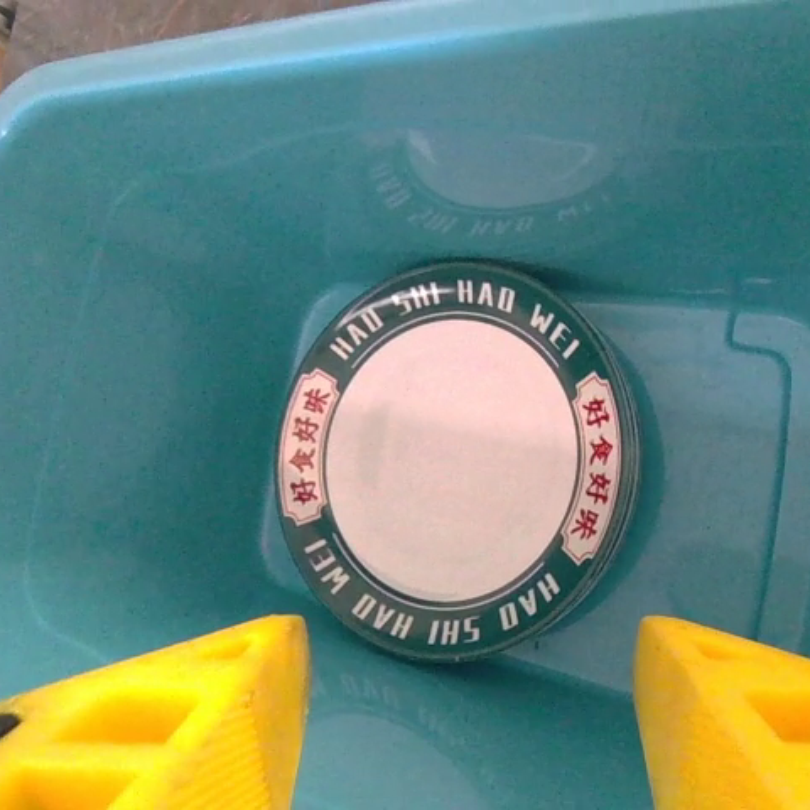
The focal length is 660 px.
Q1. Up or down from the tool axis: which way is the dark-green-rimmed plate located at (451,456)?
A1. In the end effector's frame, the vertical direction toward the dark-green-rimmed plate located at (451,456) is down.

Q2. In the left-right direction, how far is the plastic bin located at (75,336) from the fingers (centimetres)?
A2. For the plastic bin located at (75,336): 16.9 cm to the left.

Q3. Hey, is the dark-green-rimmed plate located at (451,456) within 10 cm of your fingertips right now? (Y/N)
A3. N

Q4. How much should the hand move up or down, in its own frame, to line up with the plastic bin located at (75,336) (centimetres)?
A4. For the arm to point straight at the plastic bin located at (75,336), its up/down shift in gripper coordinates is 2.5 cm down.

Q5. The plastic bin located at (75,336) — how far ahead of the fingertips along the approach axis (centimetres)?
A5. 19.4 cm from the fingertips.

